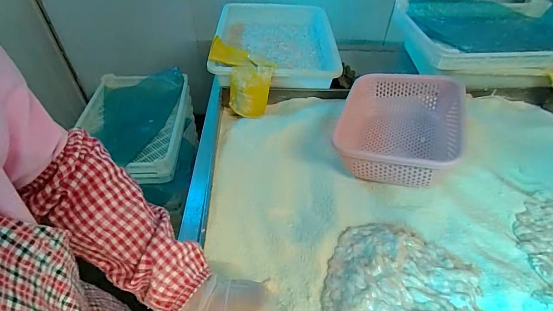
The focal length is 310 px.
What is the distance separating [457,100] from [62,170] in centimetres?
76.2

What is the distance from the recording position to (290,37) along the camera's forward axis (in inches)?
35.06

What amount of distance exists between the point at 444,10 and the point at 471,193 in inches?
24.72

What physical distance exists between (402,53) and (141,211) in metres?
0.967

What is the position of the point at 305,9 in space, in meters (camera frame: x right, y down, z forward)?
(0.082, -0.416, 0.892)

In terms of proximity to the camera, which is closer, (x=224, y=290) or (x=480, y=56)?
(x=224, y=290)

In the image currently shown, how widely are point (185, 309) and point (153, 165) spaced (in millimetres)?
696

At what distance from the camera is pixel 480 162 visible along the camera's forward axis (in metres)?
0.684

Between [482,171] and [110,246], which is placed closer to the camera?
[110,246]

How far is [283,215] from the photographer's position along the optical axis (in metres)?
0.606

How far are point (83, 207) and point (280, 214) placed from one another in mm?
353

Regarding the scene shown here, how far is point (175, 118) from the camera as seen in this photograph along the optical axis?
1.075 m

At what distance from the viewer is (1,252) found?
20.9cm

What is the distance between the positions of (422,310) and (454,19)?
0.891 m

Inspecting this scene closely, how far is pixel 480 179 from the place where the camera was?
658mm

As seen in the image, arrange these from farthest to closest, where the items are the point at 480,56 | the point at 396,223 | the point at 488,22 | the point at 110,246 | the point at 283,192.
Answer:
the point at 488,22 > the point at 480,56 > the point at 283,192 > the point at 396,223 > the point at 110,246

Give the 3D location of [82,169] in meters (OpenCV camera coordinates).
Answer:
(-0.206, 0.015, 0.334)

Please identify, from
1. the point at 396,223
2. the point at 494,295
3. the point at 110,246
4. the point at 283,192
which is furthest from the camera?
the point at 283,192

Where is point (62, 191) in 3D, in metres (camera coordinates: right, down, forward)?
(-0.221, 0.037, 0.325)

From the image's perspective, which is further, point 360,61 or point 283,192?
point 360,61

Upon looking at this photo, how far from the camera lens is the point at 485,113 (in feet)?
2.707

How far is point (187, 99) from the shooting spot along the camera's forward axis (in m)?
1.160

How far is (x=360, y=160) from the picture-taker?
0.590 metres
